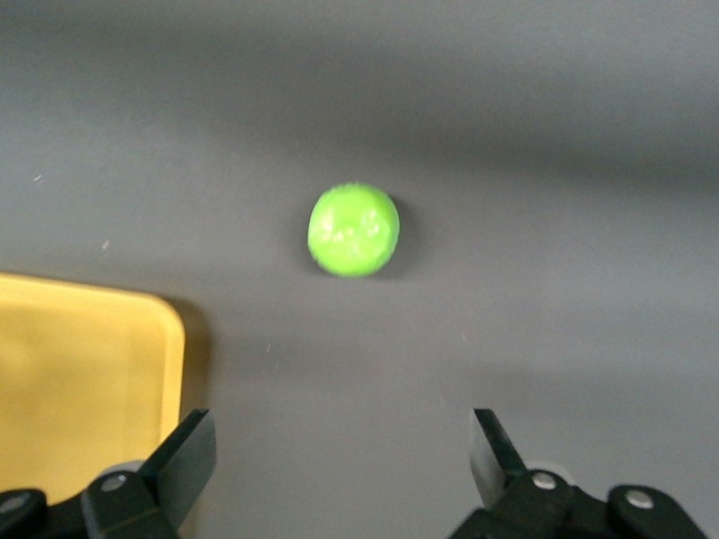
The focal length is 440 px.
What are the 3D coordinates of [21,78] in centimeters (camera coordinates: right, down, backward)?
(-28.8, -16.3, -36.4)

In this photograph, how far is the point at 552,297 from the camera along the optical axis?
378mm

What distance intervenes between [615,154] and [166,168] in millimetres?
380

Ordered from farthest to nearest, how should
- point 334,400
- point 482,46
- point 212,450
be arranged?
1. point 334,400
2. point 482,46
3. point 212,450

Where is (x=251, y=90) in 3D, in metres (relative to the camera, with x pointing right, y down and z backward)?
(-0.093, -0.151, -0.361)

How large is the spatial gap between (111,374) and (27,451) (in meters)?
0.117

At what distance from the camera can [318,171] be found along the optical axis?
0.369m

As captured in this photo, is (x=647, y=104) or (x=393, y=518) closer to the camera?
(x=647, y=104)

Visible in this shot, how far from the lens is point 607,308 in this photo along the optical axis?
0.378m

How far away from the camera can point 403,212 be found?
0.372 meters

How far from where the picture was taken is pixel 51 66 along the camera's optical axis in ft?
1.189

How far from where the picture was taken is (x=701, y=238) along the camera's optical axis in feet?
1.208

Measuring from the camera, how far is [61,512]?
10.2cm

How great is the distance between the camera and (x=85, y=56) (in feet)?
1.183

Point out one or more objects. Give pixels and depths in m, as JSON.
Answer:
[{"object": "apple", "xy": [354, 230], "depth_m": 0.308}]

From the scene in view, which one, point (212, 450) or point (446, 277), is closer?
point (212, 450)

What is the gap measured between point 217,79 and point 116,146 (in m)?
0.105

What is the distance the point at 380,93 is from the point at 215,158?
0.491 ft
